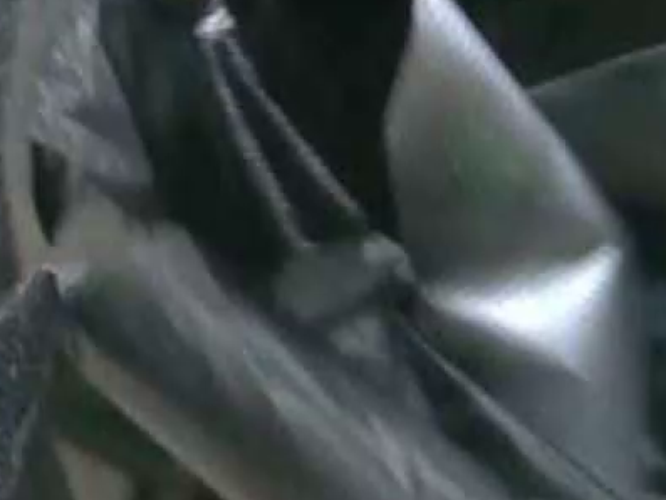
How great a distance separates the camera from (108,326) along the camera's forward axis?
0.395 feet

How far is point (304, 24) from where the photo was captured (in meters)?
0.14

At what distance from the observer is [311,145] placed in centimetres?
14.2

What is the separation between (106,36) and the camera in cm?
13.2

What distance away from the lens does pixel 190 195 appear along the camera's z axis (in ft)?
0.45

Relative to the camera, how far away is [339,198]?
0.457ft

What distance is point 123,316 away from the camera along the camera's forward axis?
0.392 ft

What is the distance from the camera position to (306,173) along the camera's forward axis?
0.14 metres

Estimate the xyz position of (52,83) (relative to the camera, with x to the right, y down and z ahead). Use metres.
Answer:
(-0.045, -0.020, 0.129)

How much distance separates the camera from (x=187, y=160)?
0.14 m
